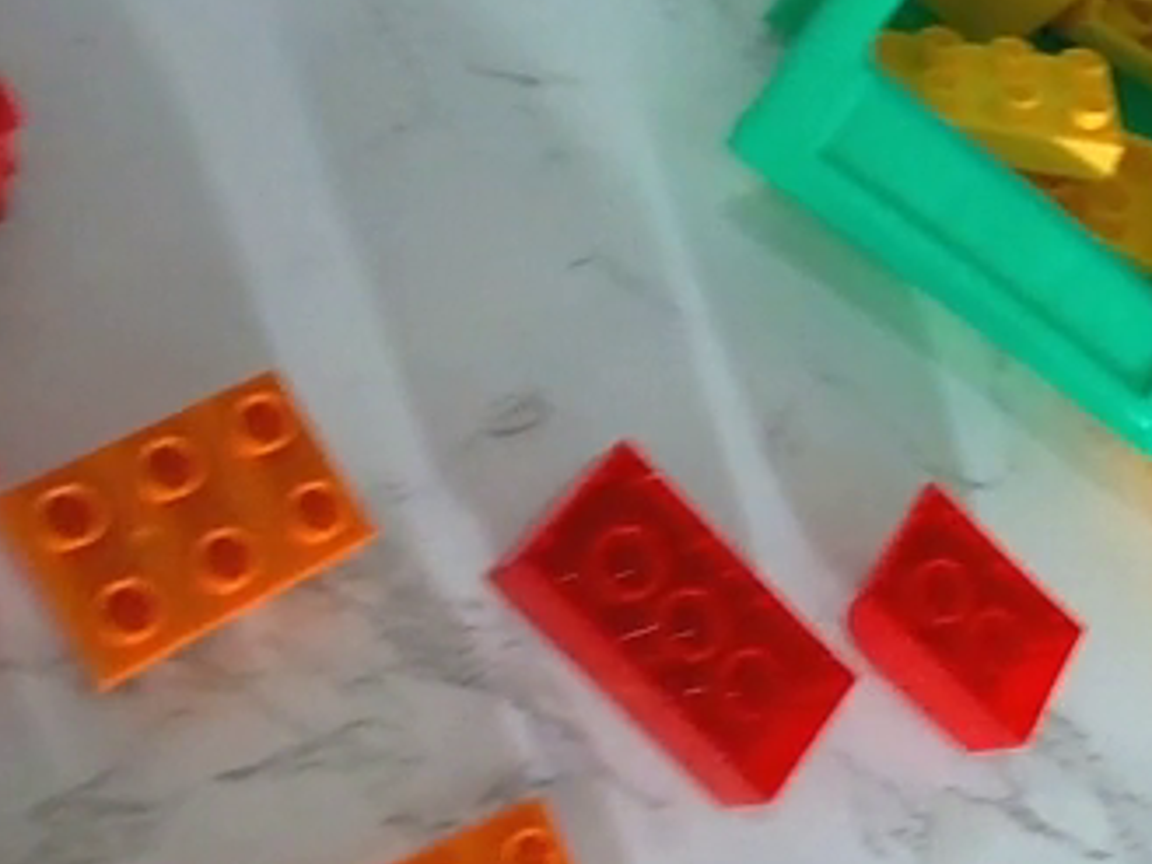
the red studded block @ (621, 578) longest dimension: 2.5 in
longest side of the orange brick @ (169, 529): 1.8 in
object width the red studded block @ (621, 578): 1.3 in
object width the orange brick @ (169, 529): 1.2 in
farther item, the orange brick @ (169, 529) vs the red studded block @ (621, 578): the red studded block
